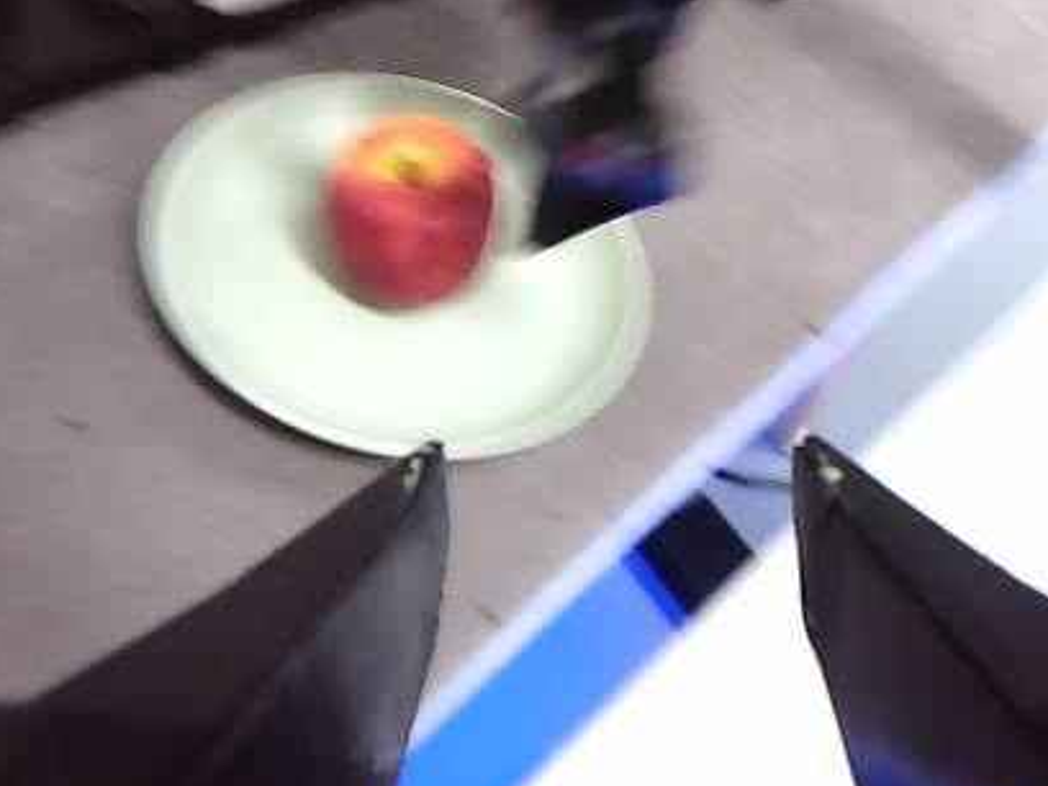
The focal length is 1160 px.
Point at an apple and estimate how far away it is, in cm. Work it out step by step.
Position in the image: (412, 188)
Endpoints: (409, 114), (409, 306)
Apparent size = 306 - 114 = 192 px
Actual size ~ 7.7 cm
Distance from the camera = focal length * actual size / apparent size = 1160 * 7.7 / 192 = 46.5 cm
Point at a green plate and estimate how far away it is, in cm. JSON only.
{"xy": [486, 371], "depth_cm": 47.5}
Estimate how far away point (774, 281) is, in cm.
57.2
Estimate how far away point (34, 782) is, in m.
0.055
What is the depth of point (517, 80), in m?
0.607
